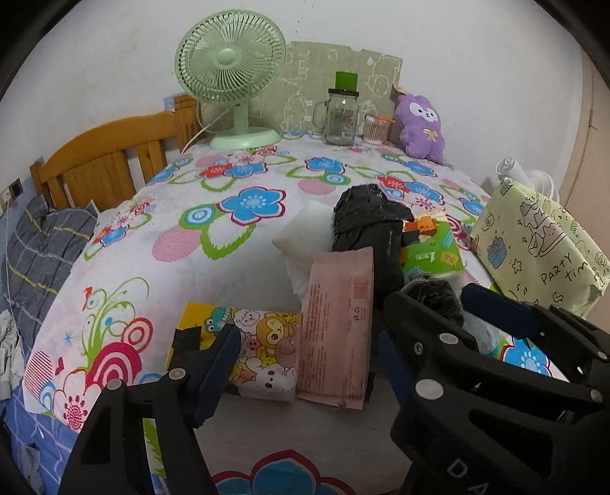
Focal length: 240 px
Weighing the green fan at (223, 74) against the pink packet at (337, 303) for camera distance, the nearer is the pink packet.
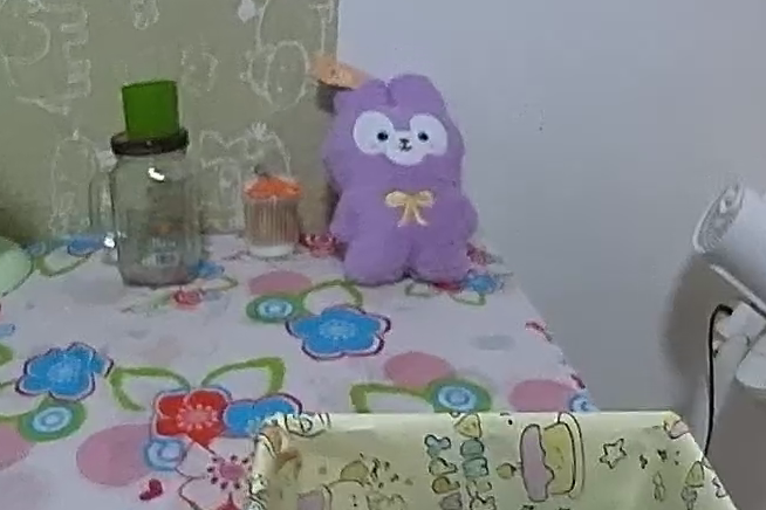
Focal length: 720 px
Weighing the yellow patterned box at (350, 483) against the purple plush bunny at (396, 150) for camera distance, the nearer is the yellow patterned box.
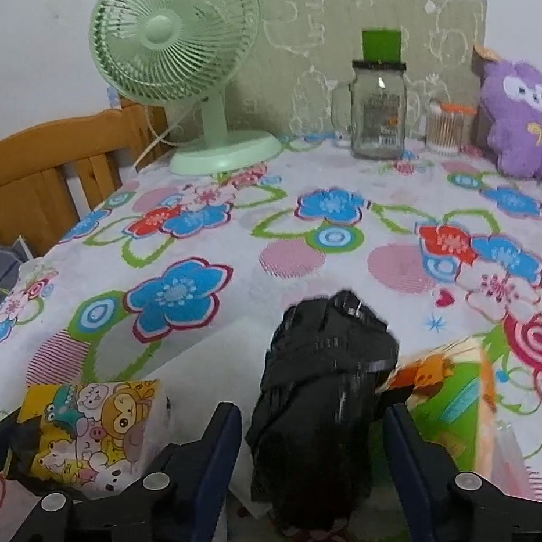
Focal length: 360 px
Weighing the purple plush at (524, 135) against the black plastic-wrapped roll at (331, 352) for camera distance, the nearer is the black plastic-wrapped roll.
